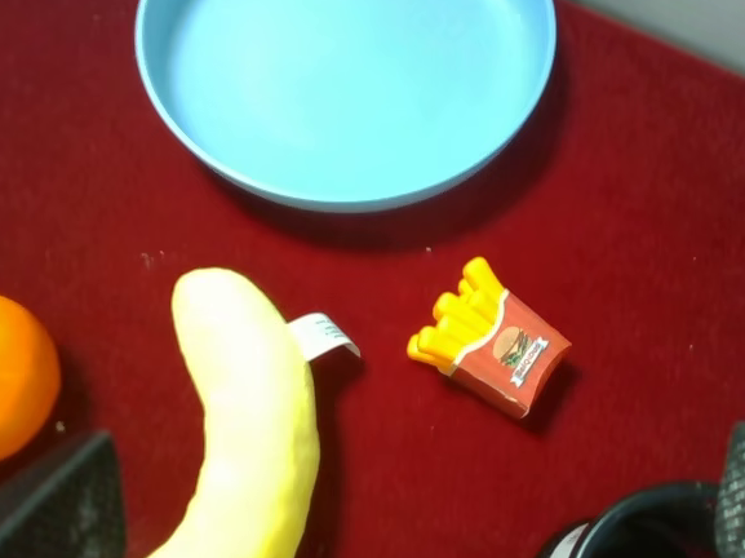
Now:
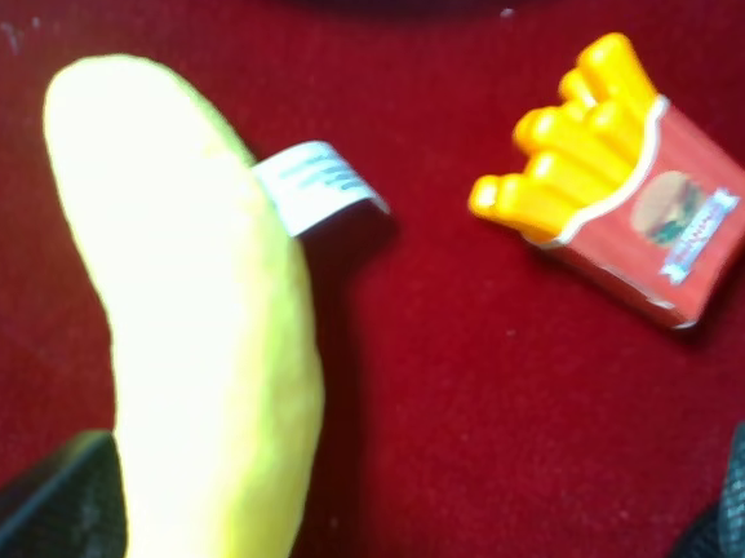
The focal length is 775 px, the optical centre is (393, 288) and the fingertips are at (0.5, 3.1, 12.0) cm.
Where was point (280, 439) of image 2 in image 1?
[298, 466]
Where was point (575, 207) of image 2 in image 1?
[462, 345]
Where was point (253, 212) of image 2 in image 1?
[286, 345]
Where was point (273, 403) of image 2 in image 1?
[293, 445]
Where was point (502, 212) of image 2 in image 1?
[423, 348]
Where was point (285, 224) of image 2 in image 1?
[303, 354]
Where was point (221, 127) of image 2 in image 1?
[270, 303]
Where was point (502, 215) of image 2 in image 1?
[423, 351]
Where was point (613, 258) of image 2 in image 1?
[484, 373]
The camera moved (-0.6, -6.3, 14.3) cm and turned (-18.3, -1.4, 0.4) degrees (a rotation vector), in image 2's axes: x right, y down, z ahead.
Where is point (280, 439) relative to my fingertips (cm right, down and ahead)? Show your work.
Match in image 1: (298, 466)
Lens distortion: small
With the camera's turn undone = (298, 466) rotated by (18.3, 1.4, -0.4) degrees = (319, 216)
Disparity in y = 216 - 439 = -223 px
Pixels from centre = 216 - 288 = -72 px
Depth = (focal length · move down - pixels from centre · move ahead) / disparity = (775 · (-6.3) - (-72) · 14.3) / (-223) = (-4882.5 - (-1029.6)) / (-223) = -3852.9 / (-223) = 17.3 cm
Right of the camera = (x - centre x) · depth / focal length = (280 - 393) · 17.3 / 775 = -2.5 cm
Down from the camera = (y - centre y) · depth / focal length = (439 - 288) · 17.3 / 775 = 3.4 cm
Offset = (right, down, depth) - fingertips = (-2.5, 3.4, 17.3) - (0.5, 3.1, 12.0) = (-3.0, 0.3, 5.3) cm
Between the fingers? no
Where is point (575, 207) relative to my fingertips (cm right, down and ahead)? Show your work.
Match in image 1: (462, 345)
Lens distortion: small
With the camera's turn undone = (462, 345) rotated by (18.3, 1.4, -0.4) degrees = (483, 93)
Disparity in y = 93 - 207 = -114 px
Pixels from centre = 93 - 288 = -195 px
Depth = (focal length · move down - pixels from centre · move ahead) / disparity = (775 · (-6.3) - (-195) · 14.3) / (-114) = (-4882.5 - (-2788.5)) / (-114) = -2094 / (-114) = 18.4 cm
Right of the camera = (x - centre x) · depth / focal length = (575 - 393) · 18.4 / 775 = 4.3 cm
Down from the camera = (y - centre y) · depth / focal length = (207 - 288) · 18.4 / 775 = -1.9 cm
Offset = (right, down, depth) - fingertips = (4.3, -1.9, 18.4) - (0.5, 3.1, 12.0) = (3.8, -5.0, 6.4) cm
Between the fingers? no
